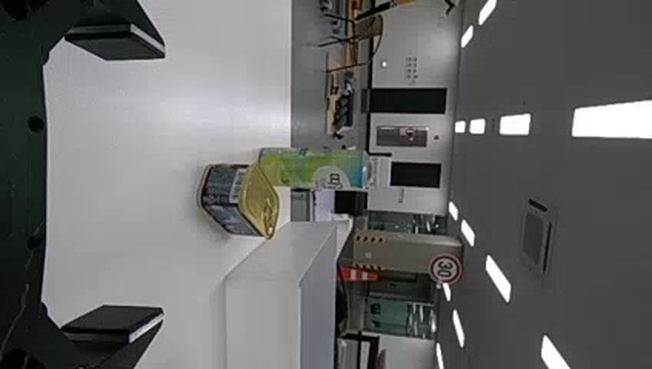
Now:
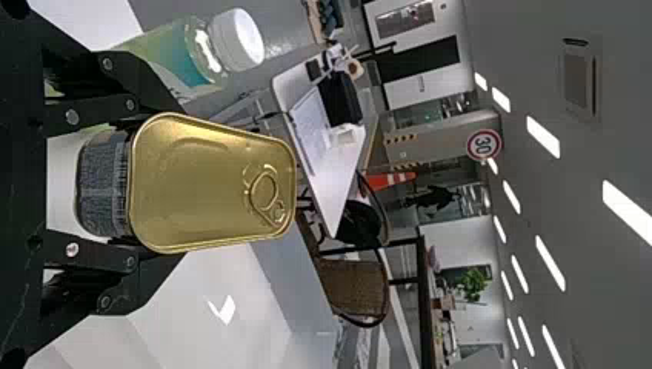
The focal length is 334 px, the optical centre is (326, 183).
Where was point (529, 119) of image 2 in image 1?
[489, 258]
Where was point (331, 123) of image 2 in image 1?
[335, 210]
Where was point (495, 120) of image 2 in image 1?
[459, 250]
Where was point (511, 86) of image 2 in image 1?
[478, 223]
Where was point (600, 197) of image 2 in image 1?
[538, 352]
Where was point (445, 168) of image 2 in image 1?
[401, 280]
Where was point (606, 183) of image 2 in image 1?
[546, 339]
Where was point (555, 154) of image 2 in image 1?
[506, 298]
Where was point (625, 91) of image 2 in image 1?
[570, 260]
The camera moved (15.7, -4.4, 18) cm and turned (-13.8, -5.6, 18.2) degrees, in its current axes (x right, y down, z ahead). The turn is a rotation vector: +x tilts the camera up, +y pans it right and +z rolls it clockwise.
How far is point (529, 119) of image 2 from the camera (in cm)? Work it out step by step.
In image 1: (489, 258)
Lens distortion: small
Corrected for the turn = (489, 258) rotated by (13.8, 5.6, -18.2) degrees = (533, 117)
Parallax in x = 533 − 529 = 4 px, too small to triangulate
Depth ≈ 499.6 cm
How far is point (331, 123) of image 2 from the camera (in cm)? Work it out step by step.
In image 1: (335, 210)
Lens distortion: small
Corrected for the turn = (335, 210) rotated by (13.8, 5.6, -18.2) degrees = (363, 121)
Parallax in x = 363 − 331 = 32 px
Pixels from centre = 363 − 326 = 37 px
Depth = (focal length × move right − pixels from centre × move ahead) / parallax = (334 × 15.7 − 37 × 18) / 32 = (5243.8 − 666) / 32 = 4577.8 / 32 = 143.1 cm
